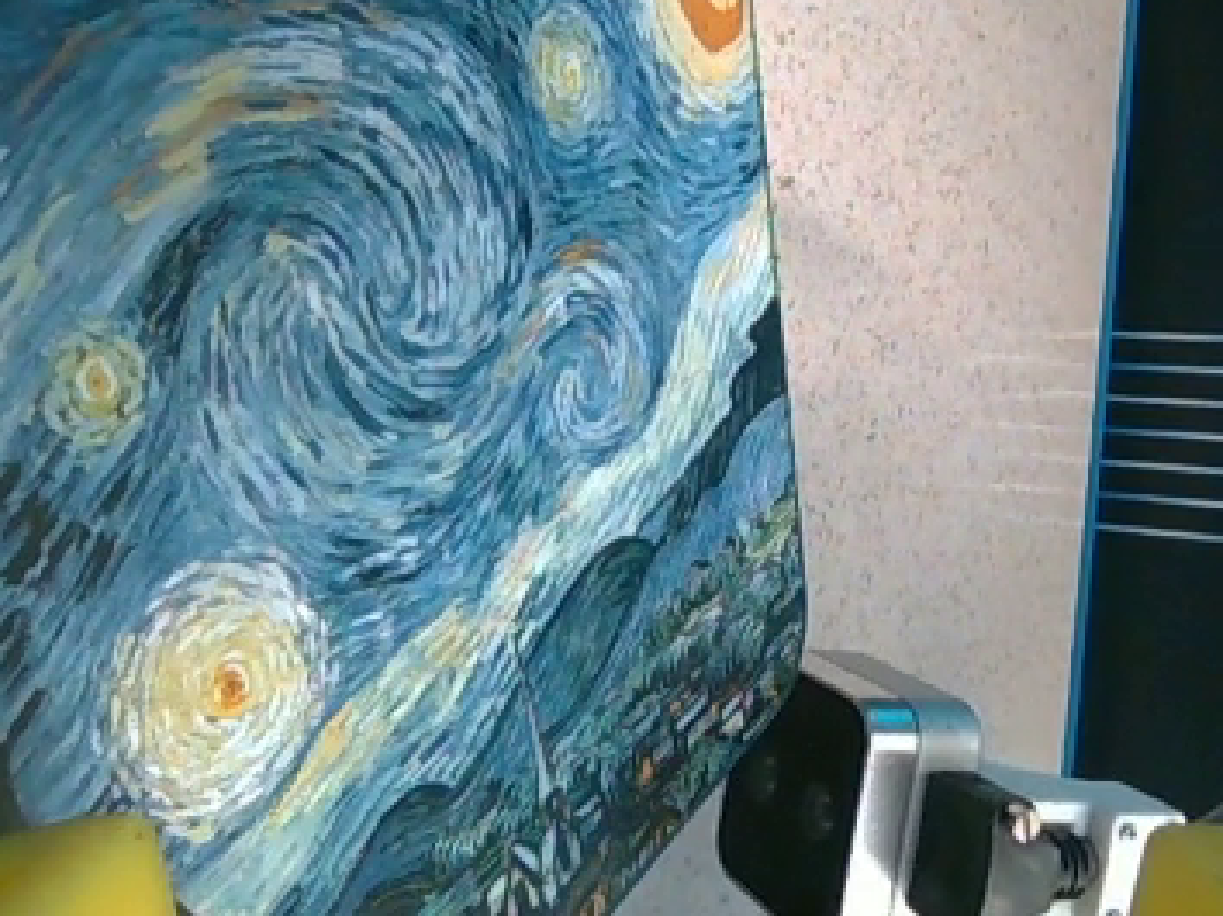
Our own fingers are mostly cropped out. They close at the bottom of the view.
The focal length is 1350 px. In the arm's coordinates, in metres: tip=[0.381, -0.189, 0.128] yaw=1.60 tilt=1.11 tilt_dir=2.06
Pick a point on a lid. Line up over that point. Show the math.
Lid: pixel (219, 260)
Spot straight below the gripper: (229, 786)
Offset right in the picture ≈ -0.001 m
Offset up in the picture ≈ 0.045 m
Picture right, in the arm's axes = (cos(yaw), sin(yaw)) = (cos(1.60), sin(1.60)) = (-0.029, 1.000)
Picture up, in the arm's axes = (-sin(yaw), cos(yaw)) = (-1.000, -0.029)
Move = offset right * picture right + offset up * picture up = -0.001 * (-0.029, 1.000) + 0.045 * (-1.000, -0.029) = (-0.045, -0.002) m
Goal = tip + move = (0.381, -0.189) + (-0.045, -0.002) = (0.336, -0.191) m
Distance to move = sqrt((-0.045)^2 + (-0.002)^2) = 0.045 m
Already lined up (within 0.02 m)? 0.045 >= 0.02, so no
